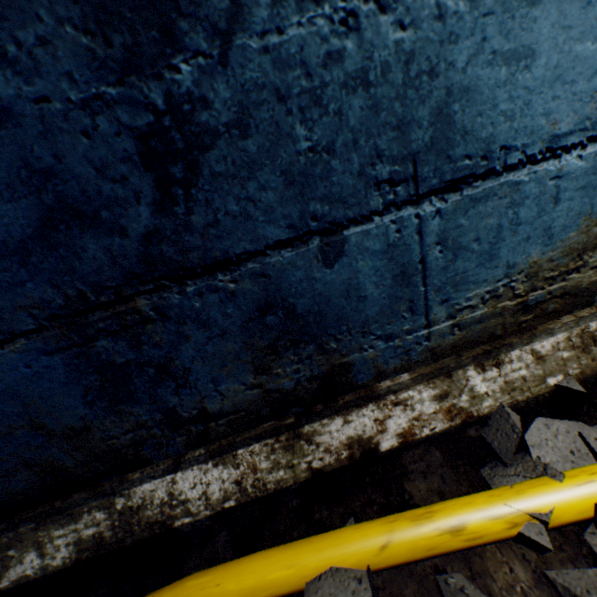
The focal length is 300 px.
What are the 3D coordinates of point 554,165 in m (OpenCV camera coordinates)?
(0.52, -0.27, 0.60)

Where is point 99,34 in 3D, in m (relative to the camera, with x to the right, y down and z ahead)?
(-0.27, -0.36, 0.40)

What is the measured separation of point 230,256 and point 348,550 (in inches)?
25.0

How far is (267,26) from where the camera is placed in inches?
16.9

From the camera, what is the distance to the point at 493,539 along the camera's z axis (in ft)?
1.90

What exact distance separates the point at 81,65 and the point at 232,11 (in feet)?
0.73

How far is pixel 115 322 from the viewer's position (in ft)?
1.94

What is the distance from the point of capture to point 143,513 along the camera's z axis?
77 centimetres

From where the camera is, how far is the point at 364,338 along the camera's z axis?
72 cm

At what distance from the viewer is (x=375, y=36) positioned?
18.0 inches

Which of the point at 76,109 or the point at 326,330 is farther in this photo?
the point at 326,330

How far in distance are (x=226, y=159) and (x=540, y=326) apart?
88 cm

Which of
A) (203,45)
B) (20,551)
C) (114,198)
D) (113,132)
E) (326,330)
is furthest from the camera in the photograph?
(20,551)

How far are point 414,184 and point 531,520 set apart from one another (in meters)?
0.68

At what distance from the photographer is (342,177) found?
542mm

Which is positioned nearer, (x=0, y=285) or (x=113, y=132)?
(x=113, y=132)

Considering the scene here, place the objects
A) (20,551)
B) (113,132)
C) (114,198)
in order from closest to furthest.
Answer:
(113,132)
(114,198)
(20,551)

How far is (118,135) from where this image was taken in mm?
456

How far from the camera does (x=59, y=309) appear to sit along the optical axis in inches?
22.0

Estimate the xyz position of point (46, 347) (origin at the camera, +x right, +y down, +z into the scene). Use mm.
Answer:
(-497, 97, 588)

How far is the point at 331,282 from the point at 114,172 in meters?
0.43

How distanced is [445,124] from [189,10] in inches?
17.2

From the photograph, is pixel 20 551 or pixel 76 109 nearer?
pixel 76 109
